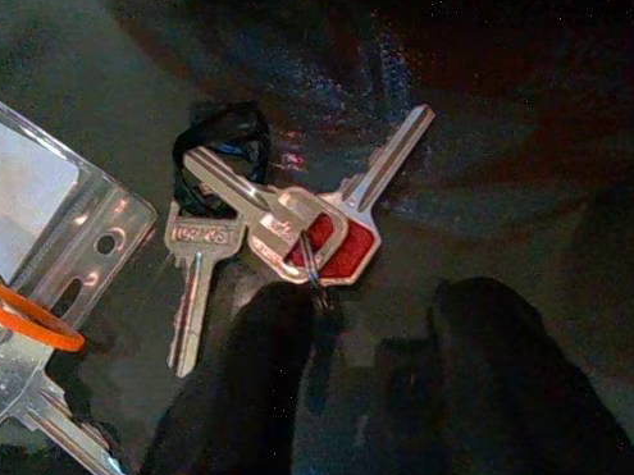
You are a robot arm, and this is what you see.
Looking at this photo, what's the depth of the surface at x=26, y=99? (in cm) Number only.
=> 15
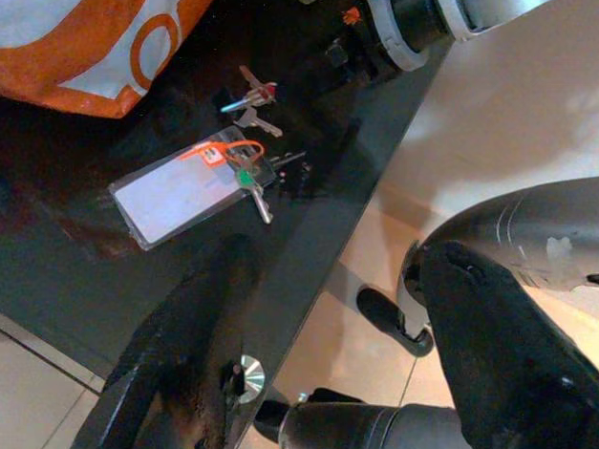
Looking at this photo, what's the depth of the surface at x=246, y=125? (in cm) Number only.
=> 33
